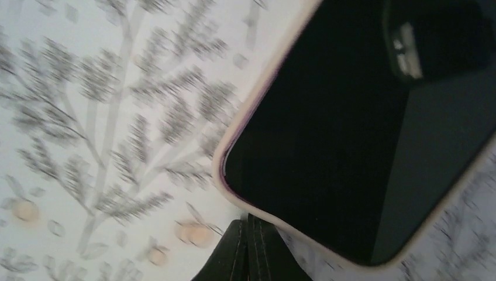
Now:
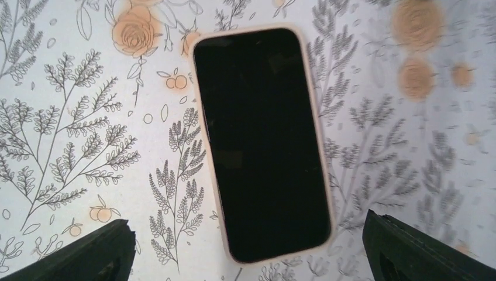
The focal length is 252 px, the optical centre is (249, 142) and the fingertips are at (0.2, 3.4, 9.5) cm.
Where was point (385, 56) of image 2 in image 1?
out of view
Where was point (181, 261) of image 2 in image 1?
out of view
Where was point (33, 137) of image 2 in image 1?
[82, 107]
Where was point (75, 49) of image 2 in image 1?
out of view
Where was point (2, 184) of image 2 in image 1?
[45, 184]
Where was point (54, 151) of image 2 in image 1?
[115, 131]
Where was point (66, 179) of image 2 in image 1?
[139, 178]
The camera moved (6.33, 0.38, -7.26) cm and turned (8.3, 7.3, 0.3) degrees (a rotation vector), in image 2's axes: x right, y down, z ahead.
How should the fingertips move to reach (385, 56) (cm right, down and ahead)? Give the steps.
In image 1: out of view, so can't triangulate
Depth by eye ≈ 18.2 cm
Right of the camera = (x − centre x) × depth ÷ focal length = (385 − 249) × 18.2 ÷ 252 = 9.8 cm
Down from the camera = (y − centre y) × depth ÷ focal length = (56 − 142) × 18.2 ÷ 252 = -6.2 cm
Offset = (right, down, depth) − fingertips = (9.8, -6.2, 18.2) − (0.2, 3.4, 9.5) = (9.6, -9.6, 8.7) cm
Would closing now pinch that exact spot? no
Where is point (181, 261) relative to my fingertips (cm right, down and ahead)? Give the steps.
In image 1: out of view, so can't triangulate
Depth by eye ≈ 16.9 cm
Right of the camera = (x − centre x) × depth ÷ focal length = (181 − 249) × 16.9 ÷ 252 = -4.6 cm
Down from the camera = (y − centre y) × depth ÷ focal length = (261 − 142) × 16.9 ÷ 252 = 8.0 cm
Offset = (right, down, depth) − fingertips = (-4.6, 8.0, 16.9) − (0.2, 3.4, 9.5) = (-4.8, 4.6, 7.4) cm
Would closing now pinch that exact spot? no
